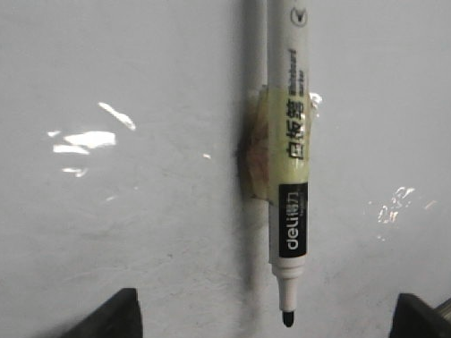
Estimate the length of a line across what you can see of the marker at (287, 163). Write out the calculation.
Physical size ≈ 1.4 cm
Opposite edges: (268, 163), (308, 163)
Size in pixels = 308 − 268 = 40 px
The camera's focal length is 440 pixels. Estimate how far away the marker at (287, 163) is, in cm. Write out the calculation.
Distance = focal length × physical size ÷ size in pixels = 440 × 1.4 ÷ 40 = 15.4 cm
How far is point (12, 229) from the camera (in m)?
0.127
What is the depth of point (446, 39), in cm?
23.1
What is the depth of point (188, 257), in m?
0.161
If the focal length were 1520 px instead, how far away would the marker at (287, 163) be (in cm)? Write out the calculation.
Distance = focal length × physical size ÷ size in pixels = 1520 × 1.4 ÷ 40 = 53.2 cm
